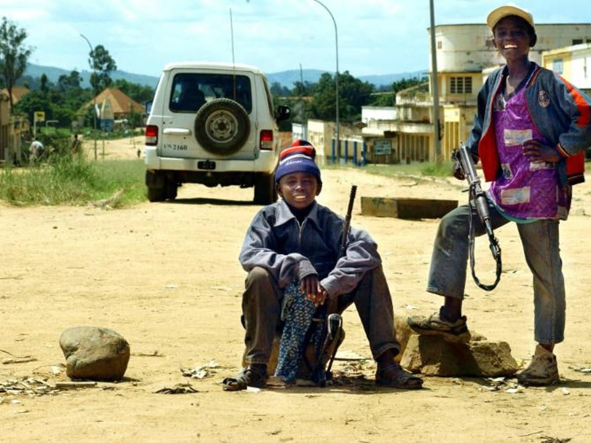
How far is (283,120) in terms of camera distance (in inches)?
772

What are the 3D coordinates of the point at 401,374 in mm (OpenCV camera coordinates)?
(505, 728, 6319)

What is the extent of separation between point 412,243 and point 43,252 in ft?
11.9

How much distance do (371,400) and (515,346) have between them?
6.67ft

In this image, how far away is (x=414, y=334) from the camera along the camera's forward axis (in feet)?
22.7

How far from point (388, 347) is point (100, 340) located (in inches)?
55.6

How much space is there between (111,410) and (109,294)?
4.18 metres

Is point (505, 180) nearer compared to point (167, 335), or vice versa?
point (505, 180)

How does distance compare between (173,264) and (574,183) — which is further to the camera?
(173,264)

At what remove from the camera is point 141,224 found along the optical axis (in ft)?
47.8

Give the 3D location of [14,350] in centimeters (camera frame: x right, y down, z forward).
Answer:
(-153, 70, 728)

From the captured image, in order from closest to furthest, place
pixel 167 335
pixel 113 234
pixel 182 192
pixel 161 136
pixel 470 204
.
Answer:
pixel 470 204, pixel 167 335, pixel 113 234, pixel 161 136, pixel 182 192

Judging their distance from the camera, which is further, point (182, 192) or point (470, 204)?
point (182, 192)

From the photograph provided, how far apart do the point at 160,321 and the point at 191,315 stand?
1.08 feet

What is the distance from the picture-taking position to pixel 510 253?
39.9ft

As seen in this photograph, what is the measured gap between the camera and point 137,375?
675 cm

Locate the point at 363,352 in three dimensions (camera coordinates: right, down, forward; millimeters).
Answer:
(383, 734, 7465)

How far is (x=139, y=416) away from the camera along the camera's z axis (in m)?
5.30

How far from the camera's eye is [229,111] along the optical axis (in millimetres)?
17745

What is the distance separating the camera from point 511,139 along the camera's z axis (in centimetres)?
649

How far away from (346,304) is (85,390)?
4.30ft

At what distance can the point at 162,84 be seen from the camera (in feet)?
59.4

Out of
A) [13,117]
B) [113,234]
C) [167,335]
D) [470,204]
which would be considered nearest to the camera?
[470,204]
